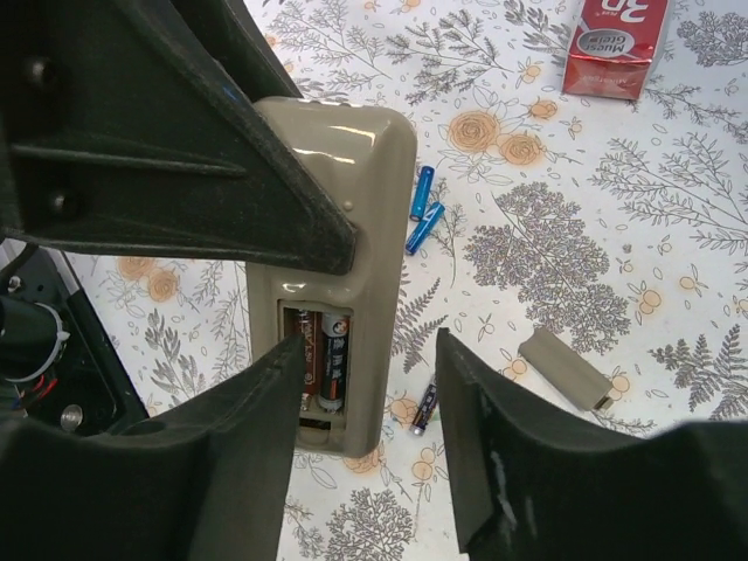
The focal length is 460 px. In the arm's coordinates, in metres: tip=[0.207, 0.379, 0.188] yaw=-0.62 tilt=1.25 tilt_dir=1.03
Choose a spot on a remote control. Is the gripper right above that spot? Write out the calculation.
Remote control: at (374, 234)
Going straight down, the gripper lands at: (370, 344)
Offset right in the picture ≈ 0.009 m
Offset up in the picture ≈ 0.024 m
Picture right, in the arm's axes = (cos(yaw), sin(yaw)) = (cos(-0.62), sin(-0.62)) = (0.814, -0.581)
Picture up, in the arm's axes = (-sin(yaw), cos(yaw)) = (0.581, 0.814)
Move = offset right × picture right + offset up × picture up = 0.009 × (0.814, -0.581) + 0.024 × (0.581, 0.814) = (0.021, 0.014) m
Goal = tip + move = (0.207, 0.379) + (0.021, 0.014) = (0.228, 0.393) m
Length of the move = √(0.021² + 0.014²) = 0.025 m
Lined up (within 0.02 m)? 0.025 ≥ 0.02, so no
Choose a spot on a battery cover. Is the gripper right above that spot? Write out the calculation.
Battery cover: at (567, 368)
Going straight down, the gripper lands at: (370, 344)
Offset right in the picture ≈ 0.087 m
Offset up in the picture ≈ 0.021 m (measured parallel to the ground, though from here the point appears below the landing spot)
Picture right, in the arm's axes = (cos(yaw), sin(yaw)) = (cos(-0.62), sin(-0.62)) = (0.814, -0.581)
Picture up, in the arm's axes = (-sin(yaw), cos(yaw)) = (0.581, 0.814)
Move = offset right × picture right + offset up × picture up = 0.087 × (0.814, -0.581) + 0.021 × (0.581, 0.814) = (0.083, -0.033) m
Goal = tip + move = (0.207, 0.379) + (0.083, -0.033) = (0.290, 0.346) m
Length of the move = √(0.083² + (-0.033)²) = 0.089 m
Lined up (within 0.02 m)? 0.089 ≥ 0.02, so no
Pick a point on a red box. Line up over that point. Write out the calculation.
Red box: at (616, 41)
Going straight down, the gripper lands at: (370, 344)
Offset right in the picture ≈ 0.145 m
Offset up in the picture ≈ 0.240 m
Picture right, in the arm's axes = (cos(yaw), sin(yaw)) = (cos(-0.62), sin(-0.62)) = (0.814, -0.581)
Picture up, in the arm's axes = (-sin(yaw), cos(yaw)) = (0.581, 0.814)
Move = offset right × picture right + offset up × picture up = 0.145 × (0.814, -0.581) + 0.240 × (0.581, 0.814) = (0.257, 0.111) m
Goal = tip + move = (0.207, 0.379) + (0.257, 0.111) = (0.464, 0.490) m
Length of the move = √(0.257² + 0.111²) = 0.280 m
Already lined up (within 0.02 m)? 0.280 ≥ 0.02, so no
